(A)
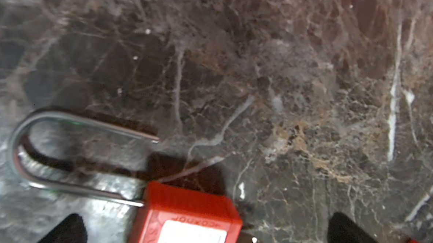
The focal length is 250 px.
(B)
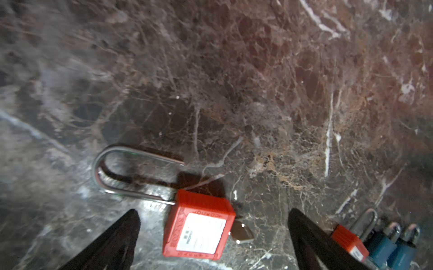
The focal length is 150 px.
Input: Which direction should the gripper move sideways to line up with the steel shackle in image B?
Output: left
